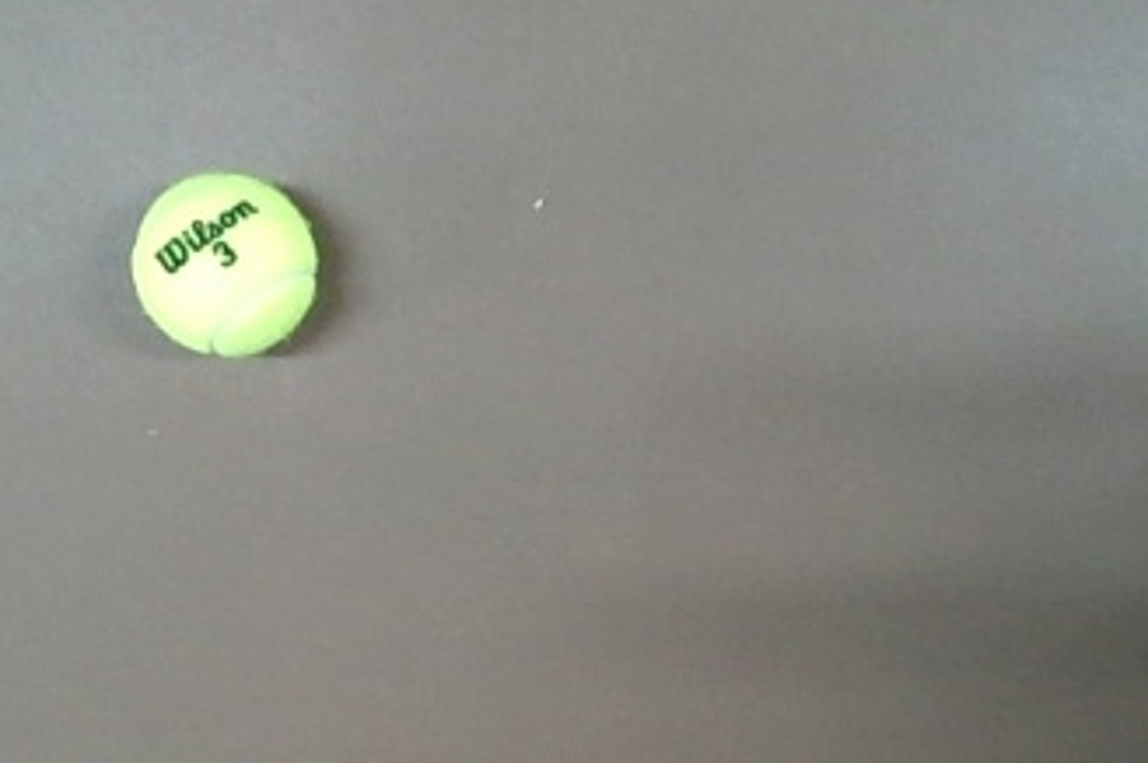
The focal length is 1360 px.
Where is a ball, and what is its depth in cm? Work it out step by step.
Location: (222, 250)
Endpoints: (134, 264), (316, 264)
Apparent span = 316 - 134 = 182 px
Actual span ≈ 6.7 cm
Depth = focal length * actual span / apparent span = 1360 * 6.7 / 182 = 50.1 cm
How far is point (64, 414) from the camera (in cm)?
56.4
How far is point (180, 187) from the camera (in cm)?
50.6
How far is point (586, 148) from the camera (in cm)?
54.0
